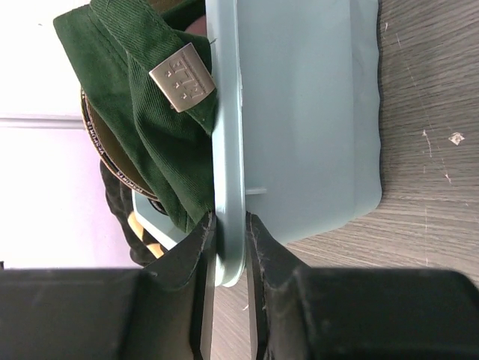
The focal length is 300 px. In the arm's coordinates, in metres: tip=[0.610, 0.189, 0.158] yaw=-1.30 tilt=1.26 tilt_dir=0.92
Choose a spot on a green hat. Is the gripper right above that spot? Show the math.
Green hat: at (150, 127)
Where the gripper would land: (315, 212)
Gap right in the picture ≈ -0.001 m
Gap up in the picture ≈ 0.043 m
Picture right, in the arm's axes = (cos(yaw), sin(yaw)) = (cos(-1.30), sin(-1.30)) = (0.267, -0.964)
Picture up, in the arm's axes = (-sin(yaw), cos(yaw)) = (0.964, 0.267)
Move = gap right * picture right + gap up * picture up = -0.001 * (0.267, -0.964) + 0.043 * (0.964, 0.267) = (0.041, 0.012) m
Target = tip + move = (0.610, 0.189) + (0.041, 0.012) = (0.651, 0.201) m
Length of the move = sqrt(0.041^2 + 0.012^2) = 0.043 m
Lined up (within 0.02 m)? 0.043 >= 0.02, so no
